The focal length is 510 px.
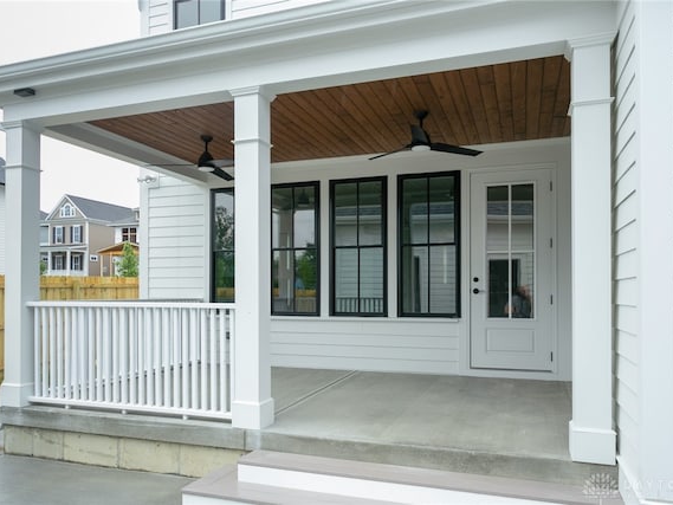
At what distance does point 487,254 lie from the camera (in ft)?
17.3

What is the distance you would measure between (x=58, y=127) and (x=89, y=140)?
0.40m

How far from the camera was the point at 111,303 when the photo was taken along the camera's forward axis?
4.03 meters

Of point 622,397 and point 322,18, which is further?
point 322,18

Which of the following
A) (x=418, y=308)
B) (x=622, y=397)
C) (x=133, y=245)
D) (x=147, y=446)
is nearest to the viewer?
(x=622, y=397)

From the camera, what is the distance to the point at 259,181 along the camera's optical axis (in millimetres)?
3441

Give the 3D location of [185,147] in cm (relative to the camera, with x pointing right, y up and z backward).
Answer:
(-161, 112, -544)

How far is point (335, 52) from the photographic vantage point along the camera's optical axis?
10.8 feet

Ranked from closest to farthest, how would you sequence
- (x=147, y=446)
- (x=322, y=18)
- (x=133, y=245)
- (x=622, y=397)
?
(x=622, y=397), (x=322, y=18), (x=147, y=446), (x=133, y=245)

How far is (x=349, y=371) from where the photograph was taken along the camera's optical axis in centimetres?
558

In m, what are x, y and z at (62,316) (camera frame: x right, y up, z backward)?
(-2.31, -0.54, -4.30)

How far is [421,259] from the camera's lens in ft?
18.3

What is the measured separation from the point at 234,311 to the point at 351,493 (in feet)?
4.55

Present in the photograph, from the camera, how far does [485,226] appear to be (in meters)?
5.28

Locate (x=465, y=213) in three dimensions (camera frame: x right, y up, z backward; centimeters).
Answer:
(135, 41, -535)

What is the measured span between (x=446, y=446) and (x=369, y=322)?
108 inches

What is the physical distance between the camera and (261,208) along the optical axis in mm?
3464

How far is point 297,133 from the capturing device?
4878 mm

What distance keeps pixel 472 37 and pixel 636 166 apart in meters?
1.29

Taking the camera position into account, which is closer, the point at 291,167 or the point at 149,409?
the point at 149,409

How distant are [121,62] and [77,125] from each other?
4.24 ft

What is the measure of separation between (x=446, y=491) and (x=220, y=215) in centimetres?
465

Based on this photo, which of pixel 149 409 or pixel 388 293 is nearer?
pixel 149 409
